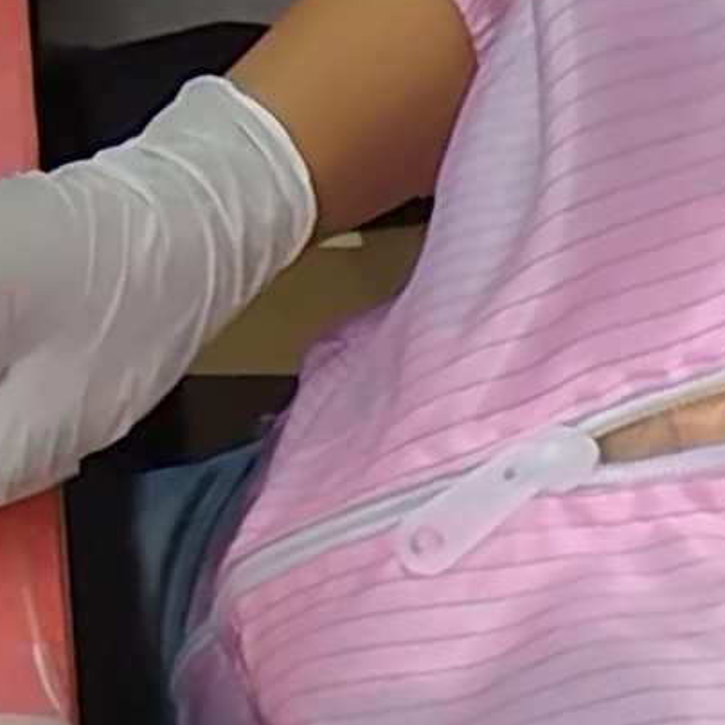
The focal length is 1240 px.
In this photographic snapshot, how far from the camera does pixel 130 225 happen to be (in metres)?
0.271

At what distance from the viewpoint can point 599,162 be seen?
20.9 cm

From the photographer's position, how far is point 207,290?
284mm

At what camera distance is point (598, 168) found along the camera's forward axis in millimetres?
209

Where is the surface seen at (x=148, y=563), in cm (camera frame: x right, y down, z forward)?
(-8.1, 7.7, 46.2)

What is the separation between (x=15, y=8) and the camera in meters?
0.423

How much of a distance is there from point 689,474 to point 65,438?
0.133m

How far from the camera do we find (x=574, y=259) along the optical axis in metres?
0.205

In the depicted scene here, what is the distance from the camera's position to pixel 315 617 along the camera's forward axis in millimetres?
210

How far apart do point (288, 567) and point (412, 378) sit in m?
0.041

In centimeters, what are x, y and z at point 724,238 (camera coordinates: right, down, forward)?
(5.7, -1.9, 21.3)

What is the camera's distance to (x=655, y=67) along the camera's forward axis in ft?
0.712

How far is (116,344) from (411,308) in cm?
6.8

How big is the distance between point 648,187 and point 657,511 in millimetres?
54

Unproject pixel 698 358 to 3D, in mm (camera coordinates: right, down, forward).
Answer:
(53, 0, 207)

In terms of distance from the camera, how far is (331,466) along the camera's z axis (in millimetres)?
231

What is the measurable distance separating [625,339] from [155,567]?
28.9 cm
